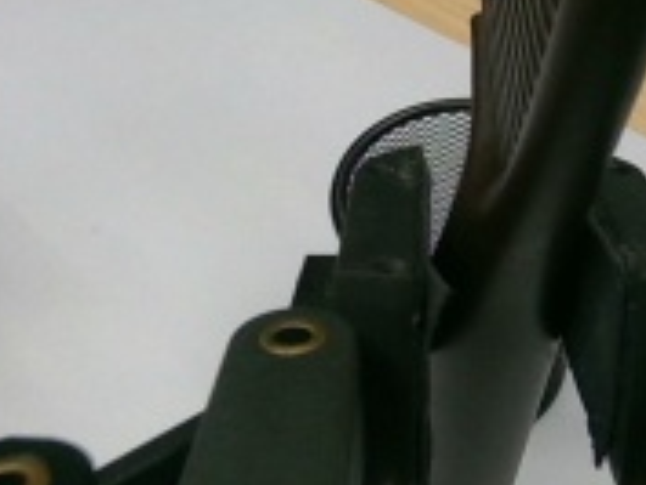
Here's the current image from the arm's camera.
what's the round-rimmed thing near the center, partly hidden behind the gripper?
It looks like a black wire mesh container, such as a cup or basket.
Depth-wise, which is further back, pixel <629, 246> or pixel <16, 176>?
pixel <16, 176>
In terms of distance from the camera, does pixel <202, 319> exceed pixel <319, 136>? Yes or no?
no
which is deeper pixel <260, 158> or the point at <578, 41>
pixel <260, 158>
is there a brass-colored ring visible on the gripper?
Yes, there are brass-colored rings around holes in the gripper parts at the lower left.
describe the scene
A dark gripper reaches in from the bottom and right, with a long dark item with a ridged part between its jaws. Behind it is a round black mesh container on a plain whitish surface. A bit of light wood-colored surface shows at the top right.
